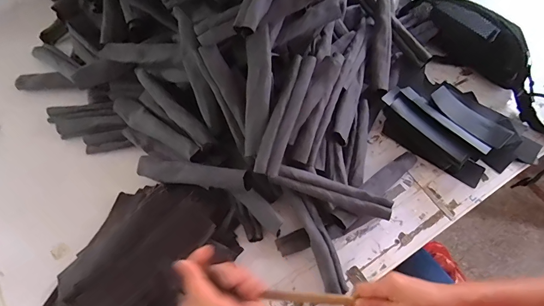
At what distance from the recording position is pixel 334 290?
0.477m

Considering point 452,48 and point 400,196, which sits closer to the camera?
point 400,196

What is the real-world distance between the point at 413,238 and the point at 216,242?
0.309 meters

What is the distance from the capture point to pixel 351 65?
57.3 centimetres

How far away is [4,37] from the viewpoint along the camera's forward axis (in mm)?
817

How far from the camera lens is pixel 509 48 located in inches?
24.70

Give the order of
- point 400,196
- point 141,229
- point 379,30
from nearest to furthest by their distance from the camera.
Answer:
point 141,229, point 400,196, point 379,30

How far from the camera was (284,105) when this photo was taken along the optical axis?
49.8 cm

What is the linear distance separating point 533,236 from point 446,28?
1.075 m

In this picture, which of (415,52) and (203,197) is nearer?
(203,197)

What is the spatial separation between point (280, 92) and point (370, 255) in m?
0.285

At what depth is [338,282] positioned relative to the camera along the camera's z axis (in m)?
0.481

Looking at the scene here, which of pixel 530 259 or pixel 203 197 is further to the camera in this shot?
pixel 530 259

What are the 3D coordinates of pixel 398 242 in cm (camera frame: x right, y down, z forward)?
(20.2, 14.2, 52.3)

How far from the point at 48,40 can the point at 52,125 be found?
21.5 cm

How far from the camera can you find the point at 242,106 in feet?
1.728

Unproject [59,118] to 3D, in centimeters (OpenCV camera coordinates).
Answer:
(-36.2, -5.7, 63.8)

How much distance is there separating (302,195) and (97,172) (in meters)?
0.341

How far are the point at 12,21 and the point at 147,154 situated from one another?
1.665 ft

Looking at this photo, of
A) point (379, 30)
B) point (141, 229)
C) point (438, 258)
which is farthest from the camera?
point (438, 258)

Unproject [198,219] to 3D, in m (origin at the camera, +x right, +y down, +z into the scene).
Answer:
(-0.105, 0.097, 0.509)

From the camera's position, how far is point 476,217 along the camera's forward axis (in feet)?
4.231

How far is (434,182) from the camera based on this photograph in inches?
22.49
